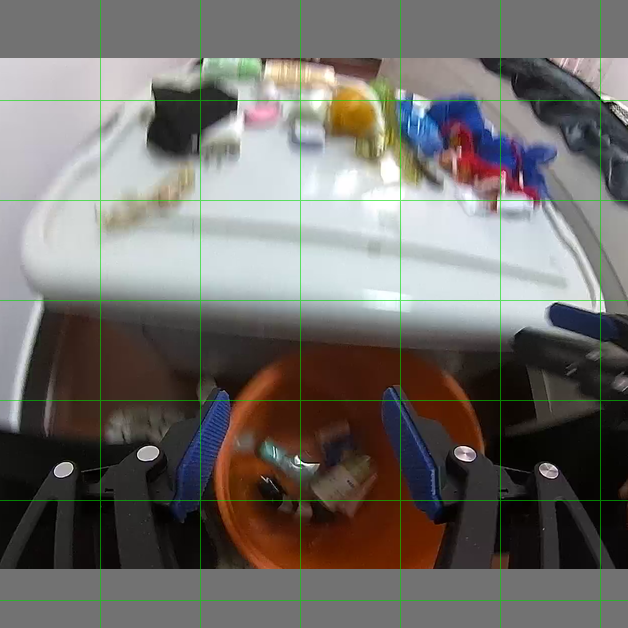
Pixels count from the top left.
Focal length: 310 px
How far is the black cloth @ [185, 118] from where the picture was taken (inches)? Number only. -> 8.8
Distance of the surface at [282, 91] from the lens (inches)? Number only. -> 14.1
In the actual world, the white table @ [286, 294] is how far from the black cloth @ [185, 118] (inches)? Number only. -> 7.7
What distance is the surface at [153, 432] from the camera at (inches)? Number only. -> 17.1
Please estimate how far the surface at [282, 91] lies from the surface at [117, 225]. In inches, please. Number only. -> 12.4
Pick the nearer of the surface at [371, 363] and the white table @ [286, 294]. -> white table @ [286, 294]
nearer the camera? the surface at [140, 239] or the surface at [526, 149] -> surface at [140, 239]
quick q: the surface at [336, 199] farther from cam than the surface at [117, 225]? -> yep
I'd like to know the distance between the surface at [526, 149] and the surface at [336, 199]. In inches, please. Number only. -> 11.9
